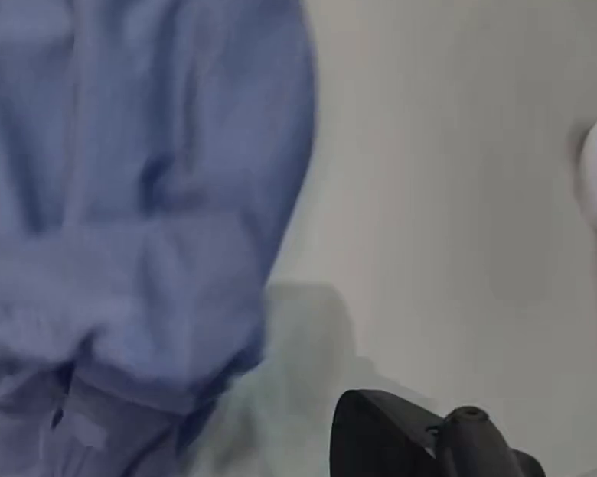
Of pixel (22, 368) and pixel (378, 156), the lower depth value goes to pixel (22, 368).
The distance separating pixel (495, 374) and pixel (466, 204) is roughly 8.3 cm.
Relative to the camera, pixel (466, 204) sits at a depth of 21.9 cm.
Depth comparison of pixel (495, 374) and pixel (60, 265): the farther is pixel (495, 374).
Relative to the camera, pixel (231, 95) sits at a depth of 19.8 cm.
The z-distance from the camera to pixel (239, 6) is 21.7 cm.
